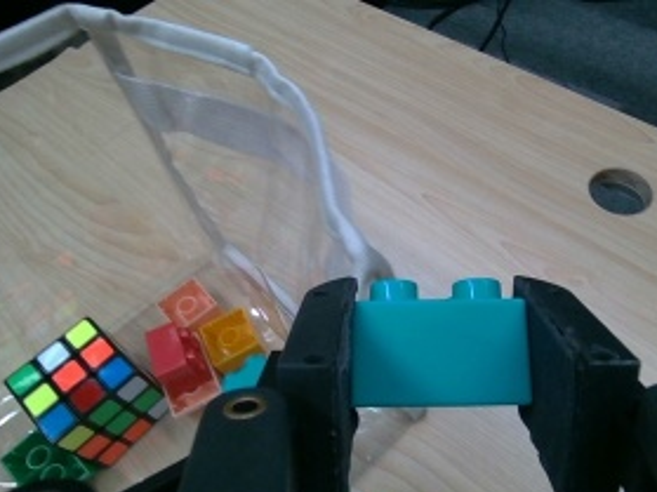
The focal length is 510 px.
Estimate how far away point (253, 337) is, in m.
0.332
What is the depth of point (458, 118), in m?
0.456
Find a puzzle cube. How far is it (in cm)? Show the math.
Pixel: (90, 399)
Edge pixels: (43, 348), (131, 443)
Apparent size = √((131 − 43)² + (443 − 348)²) = 129 px
Real size ≈ 7.5 cm
Distance from the camera = focal length × real size / apparent size = 510 × 7.5 / 129 = 29.7 cm
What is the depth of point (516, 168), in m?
0.422
